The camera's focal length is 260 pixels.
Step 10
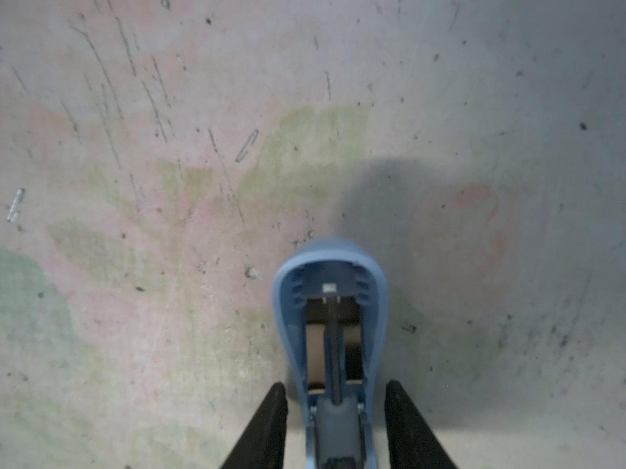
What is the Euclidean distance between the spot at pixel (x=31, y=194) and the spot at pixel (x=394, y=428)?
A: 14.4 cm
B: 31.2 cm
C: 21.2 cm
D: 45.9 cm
A
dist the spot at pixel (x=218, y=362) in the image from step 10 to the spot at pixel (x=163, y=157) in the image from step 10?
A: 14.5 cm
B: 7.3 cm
B
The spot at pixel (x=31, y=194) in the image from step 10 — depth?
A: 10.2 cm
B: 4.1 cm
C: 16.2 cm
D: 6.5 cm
A
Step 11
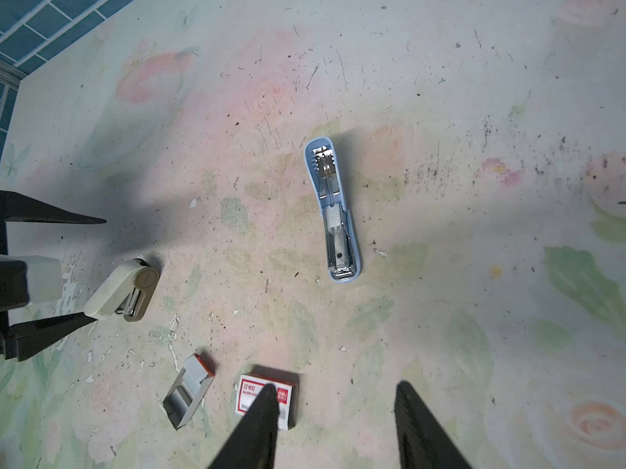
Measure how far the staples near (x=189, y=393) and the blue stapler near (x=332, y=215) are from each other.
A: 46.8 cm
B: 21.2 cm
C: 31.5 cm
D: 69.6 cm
B
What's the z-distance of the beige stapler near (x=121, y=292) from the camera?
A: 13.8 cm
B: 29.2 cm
B
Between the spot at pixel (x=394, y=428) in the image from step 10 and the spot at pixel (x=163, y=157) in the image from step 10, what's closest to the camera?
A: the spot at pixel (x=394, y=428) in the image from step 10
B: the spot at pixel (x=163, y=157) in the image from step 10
A
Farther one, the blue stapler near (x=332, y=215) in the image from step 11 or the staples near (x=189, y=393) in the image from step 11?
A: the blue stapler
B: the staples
B
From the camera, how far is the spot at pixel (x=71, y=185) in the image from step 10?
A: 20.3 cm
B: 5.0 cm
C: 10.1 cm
C
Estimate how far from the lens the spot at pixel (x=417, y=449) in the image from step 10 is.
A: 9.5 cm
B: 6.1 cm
B
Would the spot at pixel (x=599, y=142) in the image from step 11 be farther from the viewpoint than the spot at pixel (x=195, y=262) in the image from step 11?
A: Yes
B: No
B
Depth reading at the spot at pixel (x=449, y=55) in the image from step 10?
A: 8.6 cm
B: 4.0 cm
A
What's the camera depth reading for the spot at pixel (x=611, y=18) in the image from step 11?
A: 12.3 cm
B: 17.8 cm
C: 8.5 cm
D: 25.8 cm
B
